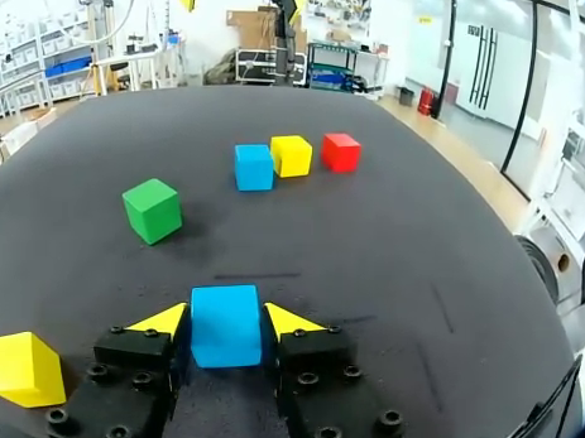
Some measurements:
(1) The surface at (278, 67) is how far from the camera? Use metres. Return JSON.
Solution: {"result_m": 2.26}
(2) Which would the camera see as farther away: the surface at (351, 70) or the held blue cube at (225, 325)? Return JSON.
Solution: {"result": "surface at (351, 70)"}
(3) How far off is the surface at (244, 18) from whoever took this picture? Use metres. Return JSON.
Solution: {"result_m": 2.92}
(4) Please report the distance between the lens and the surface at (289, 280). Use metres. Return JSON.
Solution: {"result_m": 0.16}
